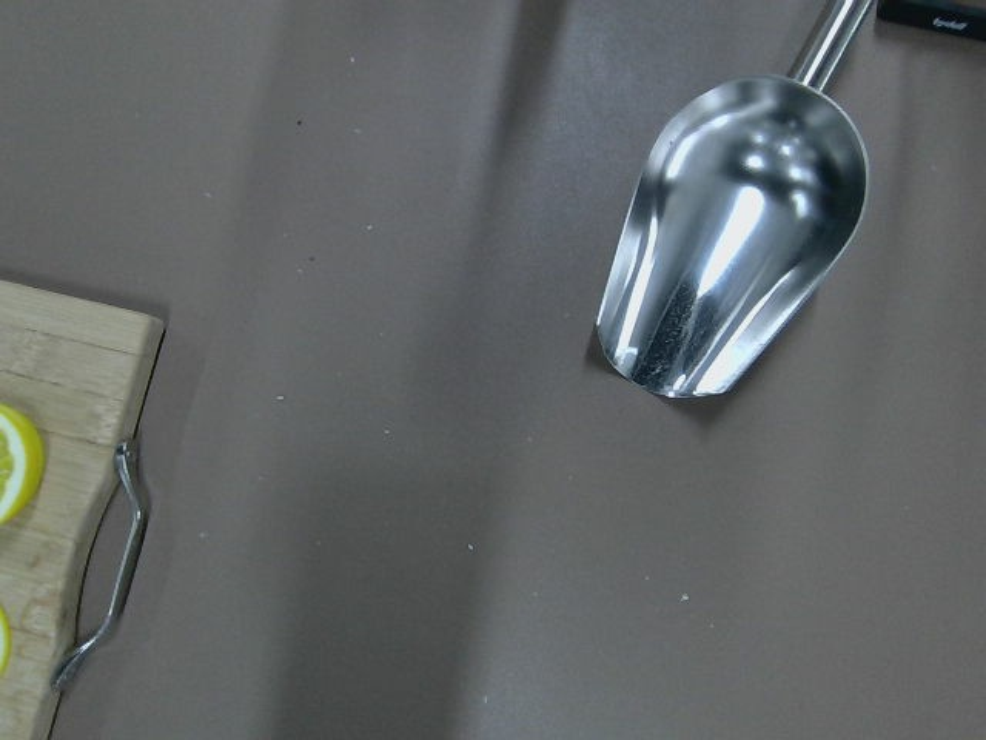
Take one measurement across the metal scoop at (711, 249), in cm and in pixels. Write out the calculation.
Real span ~ 16.5 cm
Edge pixels: (625, 375), (831, 75)
Apparent span = sqrt((831 - 625)**2 + (375 - 75)**2) = 364 px
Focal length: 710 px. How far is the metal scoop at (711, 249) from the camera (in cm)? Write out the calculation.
Depth = focal length * real span / apparent span = 710 * 16.5 / 364 = 32.2 cm
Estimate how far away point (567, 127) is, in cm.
36.4
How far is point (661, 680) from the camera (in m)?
0.329
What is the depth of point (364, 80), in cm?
37.1
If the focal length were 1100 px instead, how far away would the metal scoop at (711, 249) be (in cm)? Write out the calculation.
Depth = focal length * real span / apparent span = 1100 * 16.5 / 364 = 49.9 cm
